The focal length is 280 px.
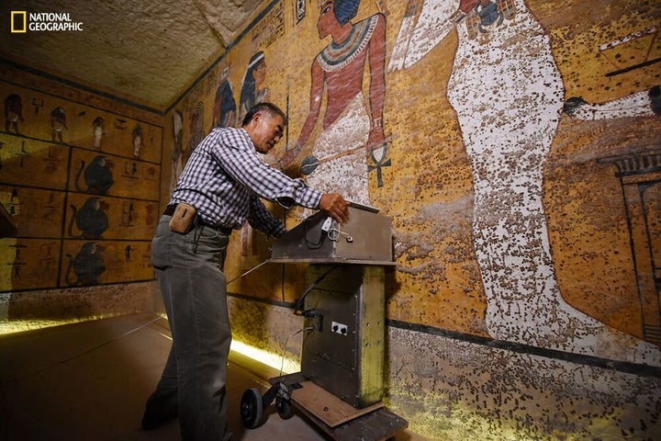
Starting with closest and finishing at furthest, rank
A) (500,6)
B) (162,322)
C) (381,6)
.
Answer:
(500,6) → (381,6) → (162,322)

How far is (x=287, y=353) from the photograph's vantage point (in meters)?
2.36

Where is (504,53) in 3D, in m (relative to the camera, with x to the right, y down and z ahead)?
(0.88, -0.84, 1.39)

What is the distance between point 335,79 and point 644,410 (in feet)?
7.97

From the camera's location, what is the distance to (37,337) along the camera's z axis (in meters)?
3.27

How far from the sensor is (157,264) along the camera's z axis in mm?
1403

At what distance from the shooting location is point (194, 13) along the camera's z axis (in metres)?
3.21

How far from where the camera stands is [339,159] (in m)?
2.11

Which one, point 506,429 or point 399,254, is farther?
point 399,254

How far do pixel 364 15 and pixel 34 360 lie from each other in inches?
162

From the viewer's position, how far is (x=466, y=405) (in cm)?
137

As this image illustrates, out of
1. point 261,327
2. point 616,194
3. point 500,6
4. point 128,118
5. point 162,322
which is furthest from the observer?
point 128,118

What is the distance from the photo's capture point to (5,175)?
11.9ft

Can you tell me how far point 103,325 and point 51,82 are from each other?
3.67 meters

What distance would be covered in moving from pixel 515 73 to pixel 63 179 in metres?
5.53

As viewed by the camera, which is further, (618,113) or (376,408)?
(376,408)

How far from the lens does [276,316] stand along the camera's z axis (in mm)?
2545

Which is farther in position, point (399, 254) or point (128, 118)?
point (128, 118)

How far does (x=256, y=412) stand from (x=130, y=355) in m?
1.92

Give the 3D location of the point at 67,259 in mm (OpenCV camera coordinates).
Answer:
(-3870, 574, 4047)

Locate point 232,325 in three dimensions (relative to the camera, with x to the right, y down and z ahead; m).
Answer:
(-1.14, 1.22, 3.19)

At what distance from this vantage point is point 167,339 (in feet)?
10.4

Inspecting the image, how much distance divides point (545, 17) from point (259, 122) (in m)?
1.57
